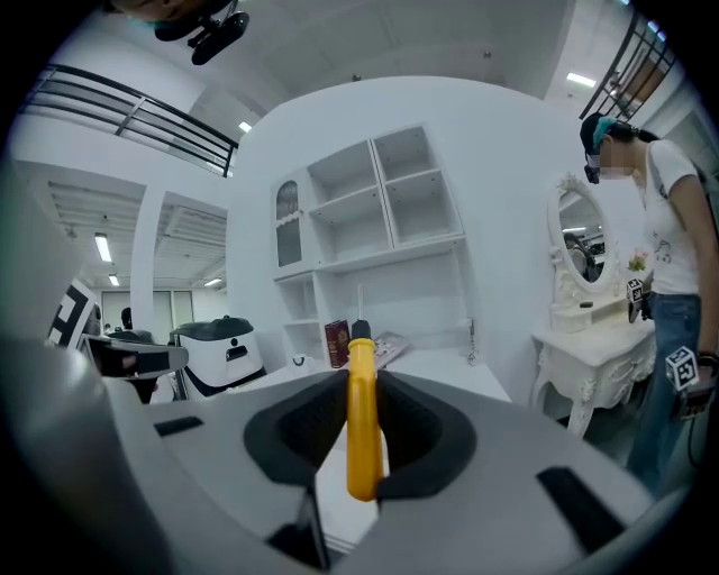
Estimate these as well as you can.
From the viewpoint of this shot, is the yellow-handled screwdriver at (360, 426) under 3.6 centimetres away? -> no
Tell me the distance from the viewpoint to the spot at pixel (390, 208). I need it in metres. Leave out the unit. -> 0.709
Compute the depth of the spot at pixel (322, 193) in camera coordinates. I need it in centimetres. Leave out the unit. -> 104.4
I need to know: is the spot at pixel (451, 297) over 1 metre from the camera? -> no
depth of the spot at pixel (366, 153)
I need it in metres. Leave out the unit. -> 0.842
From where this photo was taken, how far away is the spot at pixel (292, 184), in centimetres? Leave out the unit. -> 91.7
